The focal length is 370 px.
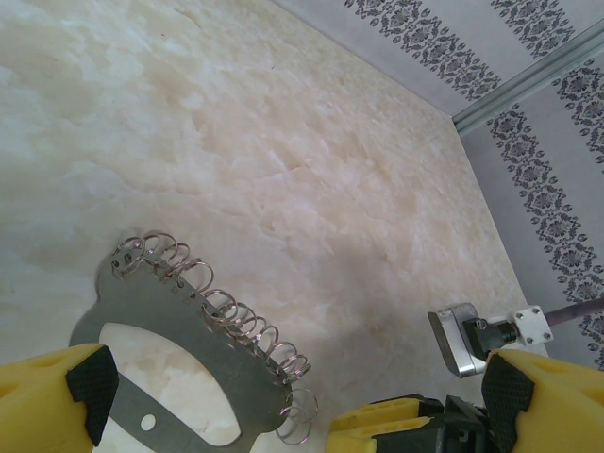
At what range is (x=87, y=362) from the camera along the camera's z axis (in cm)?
8.3

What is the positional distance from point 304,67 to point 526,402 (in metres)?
0.45

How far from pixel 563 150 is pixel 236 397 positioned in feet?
2.49

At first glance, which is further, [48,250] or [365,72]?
[365,72]

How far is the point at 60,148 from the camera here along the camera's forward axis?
22.4cm

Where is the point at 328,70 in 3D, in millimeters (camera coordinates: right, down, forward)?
(45, -214, 498)

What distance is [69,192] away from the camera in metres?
0.22

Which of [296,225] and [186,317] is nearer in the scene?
[186,317]

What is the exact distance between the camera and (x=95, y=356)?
87mm

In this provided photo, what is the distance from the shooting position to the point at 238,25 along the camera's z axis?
1.321 ft

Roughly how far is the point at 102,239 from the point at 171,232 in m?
0.04

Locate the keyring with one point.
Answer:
(221, 305)

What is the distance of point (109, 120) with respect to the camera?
0.25m

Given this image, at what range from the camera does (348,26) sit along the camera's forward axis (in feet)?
1.89

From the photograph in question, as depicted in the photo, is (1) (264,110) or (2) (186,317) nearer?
(2) (186,317)

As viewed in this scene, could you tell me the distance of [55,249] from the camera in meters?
0.20

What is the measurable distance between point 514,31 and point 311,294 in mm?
640

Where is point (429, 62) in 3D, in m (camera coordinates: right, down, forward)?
(0.246, -0.306, 0.675)
